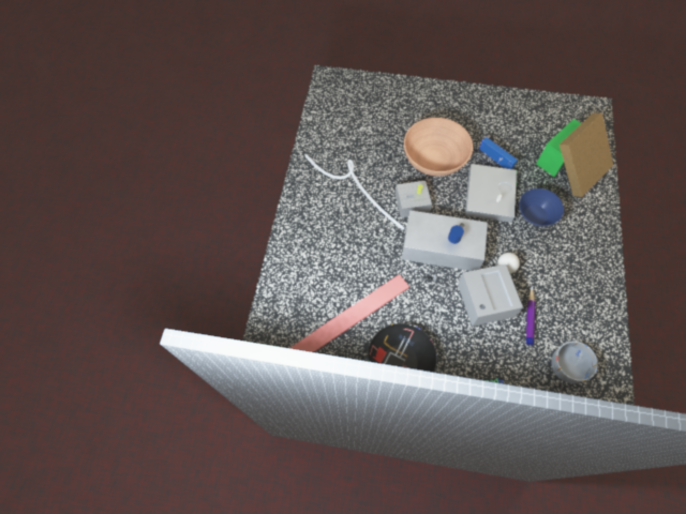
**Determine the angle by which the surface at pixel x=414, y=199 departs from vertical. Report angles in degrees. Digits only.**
86

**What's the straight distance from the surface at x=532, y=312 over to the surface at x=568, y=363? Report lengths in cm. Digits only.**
11.6

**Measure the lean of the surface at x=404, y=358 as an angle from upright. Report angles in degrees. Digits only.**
90

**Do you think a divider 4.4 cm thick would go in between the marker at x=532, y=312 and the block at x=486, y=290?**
no

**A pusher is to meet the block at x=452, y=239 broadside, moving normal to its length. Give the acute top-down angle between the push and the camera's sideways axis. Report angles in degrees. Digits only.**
77

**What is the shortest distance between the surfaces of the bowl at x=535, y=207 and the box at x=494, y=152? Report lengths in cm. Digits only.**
7.8

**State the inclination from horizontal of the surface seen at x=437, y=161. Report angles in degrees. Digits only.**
0

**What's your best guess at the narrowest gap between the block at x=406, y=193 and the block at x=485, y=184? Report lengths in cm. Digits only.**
7.8

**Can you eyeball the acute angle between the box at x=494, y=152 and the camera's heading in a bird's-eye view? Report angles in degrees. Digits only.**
41

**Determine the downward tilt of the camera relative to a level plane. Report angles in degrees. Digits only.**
64

